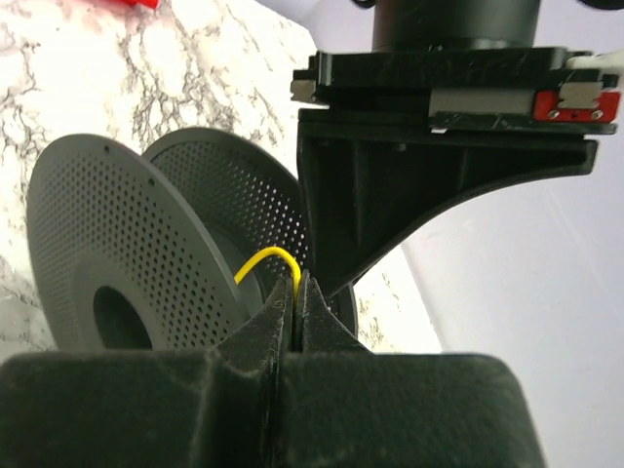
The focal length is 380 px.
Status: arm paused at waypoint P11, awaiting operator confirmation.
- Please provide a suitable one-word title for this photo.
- Robotics
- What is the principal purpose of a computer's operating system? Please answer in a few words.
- Managing hardware and software resources
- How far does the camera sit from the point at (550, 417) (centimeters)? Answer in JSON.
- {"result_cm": 52.1}
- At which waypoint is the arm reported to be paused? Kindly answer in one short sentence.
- The arm is paused at waypoint P11.
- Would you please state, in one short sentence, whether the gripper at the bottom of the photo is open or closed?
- The gripper is closed.
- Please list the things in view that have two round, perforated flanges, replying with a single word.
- Spool
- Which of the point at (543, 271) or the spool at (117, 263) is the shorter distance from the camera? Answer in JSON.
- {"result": "spool at (117, 263)"}
